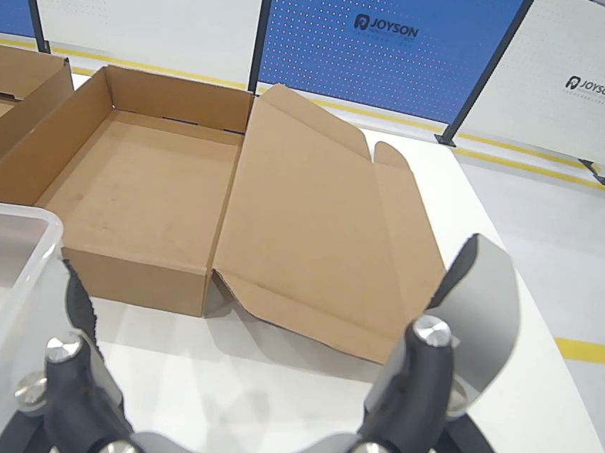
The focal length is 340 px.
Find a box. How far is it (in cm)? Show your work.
Pixel: (169, 188)
Edge pixels: (11, 149), (437, 248)
Size in pixels = √((437 − 11)² + (248 − 149)²) = 437 px
Actual size ≈ 48.3 cm
Depth = focal length × actual size / size in pixels = 340 × 48.3 / 437 = 37.6 cm
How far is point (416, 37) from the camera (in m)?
2.020
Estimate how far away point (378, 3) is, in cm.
192.0
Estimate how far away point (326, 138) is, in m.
0.494
